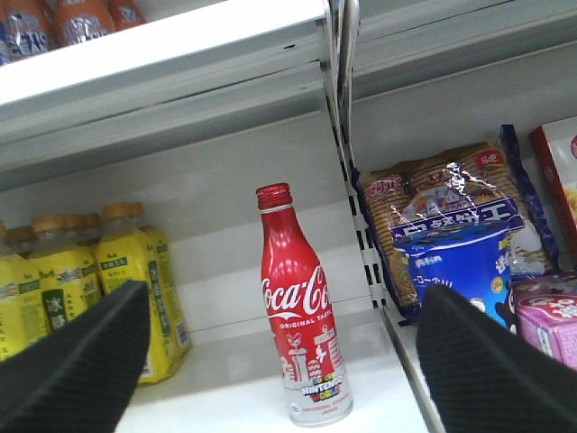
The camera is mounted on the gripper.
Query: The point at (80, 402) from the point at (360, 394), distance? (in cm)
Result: Best guess: 35 centimetres.
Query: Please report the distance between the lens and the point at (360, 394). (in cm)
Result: It's about 38 centimetres away.
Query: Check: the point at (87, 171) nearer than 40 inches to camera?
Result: Yes
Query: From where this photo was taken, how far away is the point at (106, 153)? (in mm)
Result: I'd say 556 millimetres.
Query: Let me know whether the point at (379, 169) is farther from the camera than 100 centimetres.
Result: No
